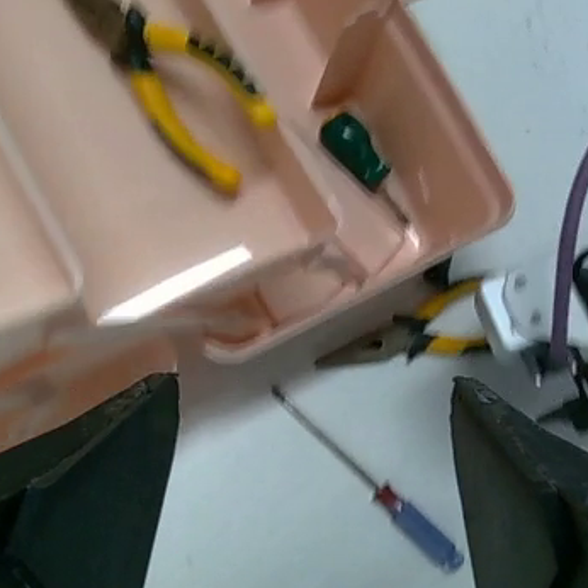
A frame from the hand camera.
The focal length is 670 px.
In the image, which direction should the yellow pliers at 119,28 be nudged to increase its distance from the blue-handled screwdriver at 418,529, left or right? Return JSON. Answer: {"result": "left"}
If this photo were flipped vertically, top to bottom, would the blue-handled screwdriver at 418,529 be on the right or left side of the yellow pliers at 119,28? Return JSON. Answer: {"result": "right"}
Compared with the blue-handled screwdriver at 418,529, does the yellow pliers at 119,28 have more room between it and the photo's bottom edge? Return JSON. Answer: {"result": "yes"}
